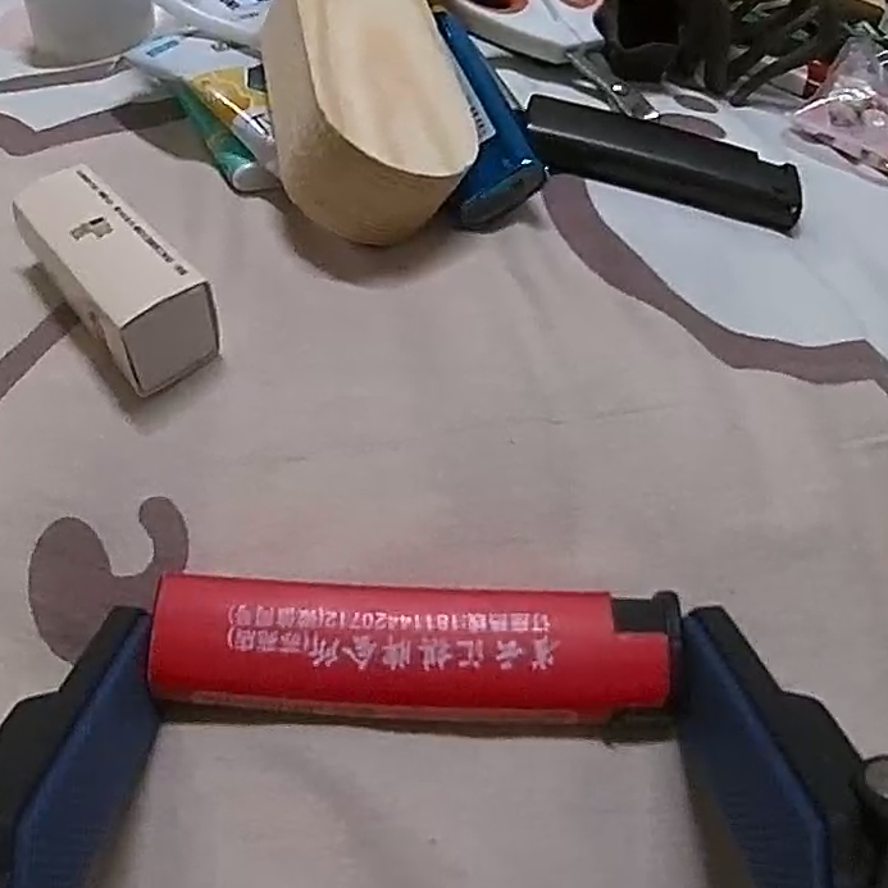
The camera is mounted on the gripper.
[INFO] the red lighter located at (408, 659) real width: 1.9 centimeters.
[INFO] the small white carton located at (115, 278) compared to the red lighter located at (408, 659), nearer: The red lighter.
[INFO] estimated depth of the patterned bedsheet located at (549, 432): 13.9 centimeters.
